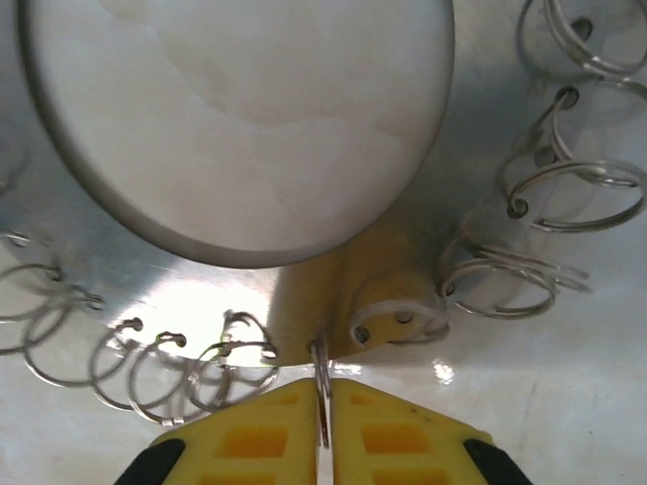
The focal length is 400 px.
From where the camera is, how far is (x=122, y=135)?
0.290 ft

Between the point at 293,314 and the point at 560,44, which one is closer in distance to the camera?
the point at 560,44

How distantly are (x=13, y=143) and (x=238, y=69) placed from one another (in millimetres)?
56

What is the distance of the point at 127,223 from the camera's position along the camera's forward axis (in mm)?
95

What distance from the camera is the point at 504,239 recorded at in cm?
8.9

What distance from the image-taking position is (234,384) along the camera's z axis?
108 mm

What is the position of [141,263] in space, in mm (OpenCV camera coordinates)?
(-45, 4, 98)

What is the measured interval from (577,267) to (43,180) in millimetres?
126

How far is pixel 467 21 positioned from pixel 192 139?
0.201 ft

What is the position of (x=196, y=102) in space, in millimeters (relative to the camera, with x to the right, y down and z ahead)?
(-27, -31, 85)

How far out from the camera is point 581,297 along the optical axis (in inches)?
3.64

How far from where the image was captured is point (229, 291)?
0.099 m

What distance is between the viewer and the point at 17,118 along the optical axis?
89mm

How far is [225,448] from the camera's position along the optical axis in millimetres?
66

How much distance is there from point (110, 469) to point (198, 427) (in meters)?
0.080

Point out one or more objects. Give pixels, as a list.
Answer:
- keyring (133,324)

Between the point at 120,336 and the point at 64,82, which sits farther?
the point at 120,336
